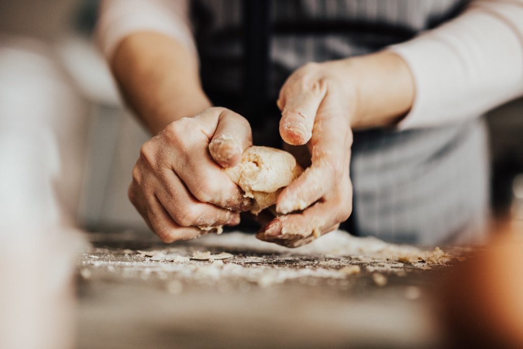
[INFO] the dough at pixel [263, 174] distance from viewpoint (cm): 35.4
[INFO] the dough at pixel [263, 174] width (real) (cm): 4.2
